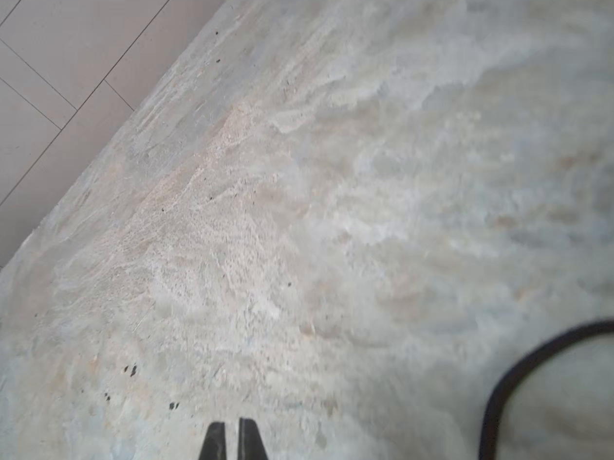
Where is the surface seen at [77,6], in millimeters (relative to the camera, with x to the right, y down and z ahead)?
(-311, -285, 406)

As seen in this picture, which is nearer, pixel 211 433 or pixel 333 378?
pixel 211 433

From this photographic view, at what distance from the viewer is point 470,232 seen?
161 millimetres

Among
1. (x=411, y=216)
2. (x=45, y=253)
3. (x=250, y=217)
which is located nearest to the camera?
(x=411, y=216)

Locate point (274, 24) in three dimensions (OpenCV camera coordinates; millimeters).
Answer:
(-38, -200, 357)

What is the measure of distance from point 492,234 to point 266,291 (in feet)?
0.351

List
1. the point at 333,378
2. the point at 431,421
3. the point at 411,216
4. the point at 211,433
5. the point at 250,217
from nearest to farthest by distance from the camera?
1. the point at 211,433
2. the point at 431,421
3. the point at 333,378
4. the point at 411,216
5. the point at 250,217

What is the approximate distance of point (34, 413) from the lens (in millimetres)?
215

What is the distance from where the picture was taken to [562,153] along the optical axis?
0.164 m

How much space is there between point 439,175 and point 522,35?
8.5 cm

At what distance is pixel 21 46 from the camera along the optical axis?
37.8 cm

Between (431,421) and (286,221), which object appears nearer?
(431,421)

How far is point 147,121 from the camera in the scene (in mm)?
401

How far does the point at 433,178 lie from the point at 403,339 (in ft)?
0.256

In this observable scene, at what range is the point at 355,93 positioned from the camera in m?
0.241

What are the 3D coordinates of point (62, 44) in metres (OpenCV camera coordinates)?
(-0.339, -0.243, 0.407)

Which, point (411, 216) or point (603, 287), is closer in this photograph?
point (603, 287)

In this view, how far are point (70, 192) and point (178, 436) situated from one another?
397 millimetres

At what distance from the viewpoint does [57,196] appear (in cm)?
46.4

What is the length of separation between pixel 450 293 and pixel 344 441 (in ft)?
0.231

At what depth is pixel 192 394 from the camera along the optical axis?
17.0cm

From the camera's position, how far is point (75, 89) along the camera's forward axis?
1.423 ft

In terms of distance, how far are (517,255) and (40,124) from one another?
0.564 metres
